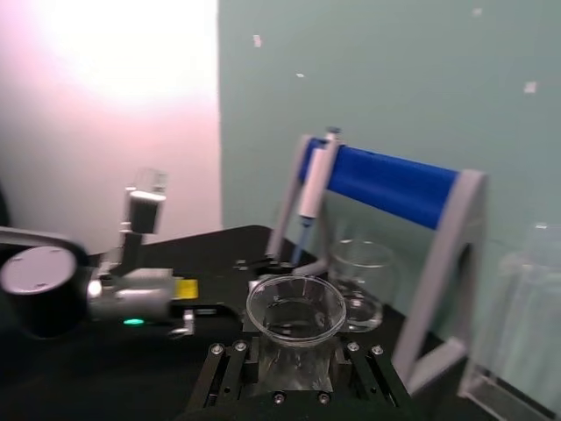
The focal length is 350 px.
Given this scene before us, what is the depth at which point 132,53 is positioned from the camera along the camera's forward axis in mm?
894

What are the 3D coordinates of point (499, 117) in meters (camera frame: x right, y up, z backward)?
(0.263, 0.111, -0.408)

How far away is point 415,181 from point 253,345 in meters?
0.327

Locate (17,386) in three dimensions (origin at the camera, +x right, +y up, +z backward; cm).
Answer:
(-30.8, -20.8, -40.6)

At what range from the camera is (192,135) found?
1.043 metres

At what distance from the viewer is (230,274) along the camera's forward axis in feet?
1.309

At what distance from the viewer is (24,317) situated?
1.025 ft

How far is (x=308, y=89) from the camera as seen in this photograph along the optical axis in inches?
27.38

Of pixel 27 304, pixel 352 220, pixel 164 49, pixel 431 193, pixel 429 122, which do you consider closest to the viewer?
pixel 27 304

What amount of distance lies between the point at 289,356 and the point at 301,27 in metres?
0.684

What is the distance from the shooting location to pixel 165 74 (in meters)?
0.951

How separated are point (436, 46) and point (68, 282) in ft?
1.698

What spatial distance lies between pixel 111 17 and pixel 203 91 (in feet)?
0.939

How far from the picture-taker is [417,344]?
0.388 metres

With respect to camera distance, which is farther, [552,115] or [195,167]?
[195,167]

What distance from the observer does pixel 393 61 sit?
519 mm

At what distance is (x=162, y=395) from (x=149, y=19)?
88.5cm

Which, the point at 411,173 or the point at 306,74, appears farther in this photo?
the point at 306,74

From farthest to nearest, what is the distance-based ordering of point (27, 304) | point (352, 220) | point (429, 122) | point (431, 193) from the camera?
1. point (352, 220)
2. point (429, 122)
3. point (431, 193)
4. point (27, 304)

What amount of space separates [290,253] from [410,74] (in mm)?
427

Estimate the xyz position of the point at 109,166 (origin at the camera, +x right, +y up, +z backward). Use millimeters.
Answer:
(-471, 124, -956)

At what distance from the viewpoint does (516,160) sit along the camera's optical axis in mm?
400

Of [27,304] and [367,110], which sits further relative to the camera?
[367,110]
